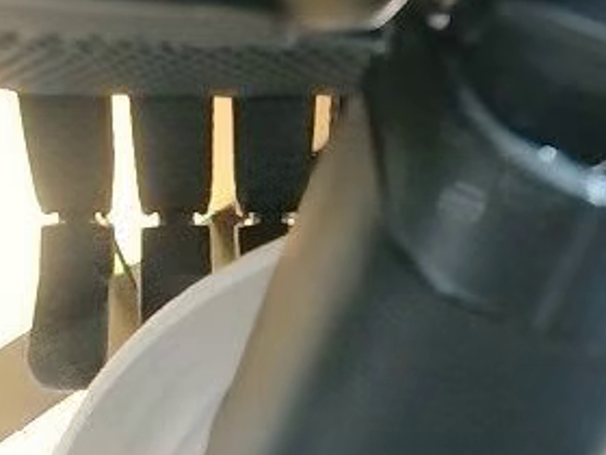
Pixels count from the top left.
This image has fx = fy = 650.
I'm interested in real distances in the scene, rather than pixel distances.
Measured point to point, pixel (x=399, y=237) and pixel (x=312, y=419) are 0.020 metres apart.
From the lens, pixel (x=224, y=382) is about 0.112 metres away.
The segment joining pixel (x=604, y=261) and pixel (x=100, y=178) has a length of 0.101 metres.
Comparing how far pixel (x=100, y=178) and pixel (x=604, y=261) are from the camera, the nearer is pixel (x=604, y=261).
